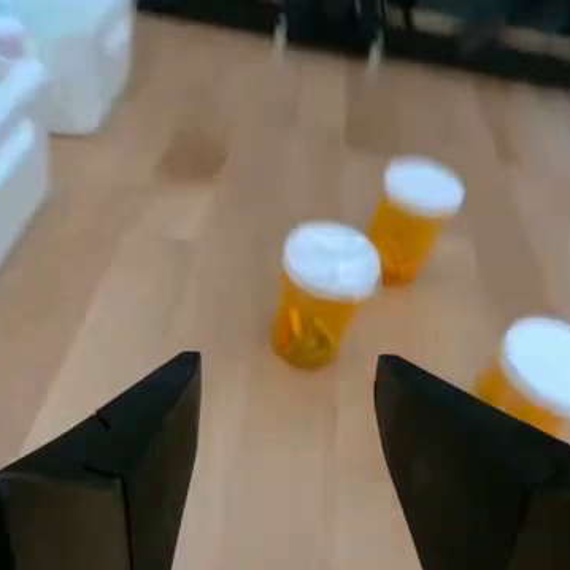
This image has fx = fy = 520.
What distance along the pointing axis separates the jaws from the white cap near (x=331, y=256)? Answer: 5.1 inches
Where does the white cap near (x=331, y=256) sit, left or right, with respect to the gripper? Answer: right
